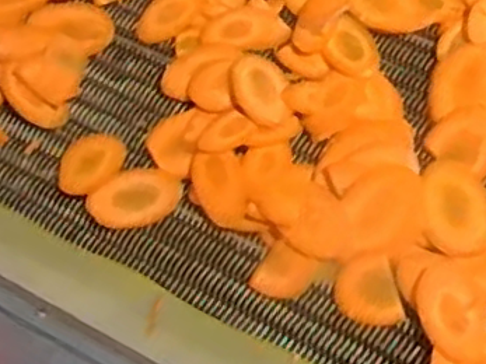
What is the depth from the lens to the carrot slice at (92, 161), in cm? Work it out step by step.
Edges: (58, 188), (121, 141)
Physical size across the line of sight ≈ 6.2 cm
Apparent size = √((121 - 58)² + (188 - 141)²) = 79 px
Focal length ≈ 820 px
Depth = focal length × physical size / apparent size = 820 × 6.2 / 79 = 64.4 cm
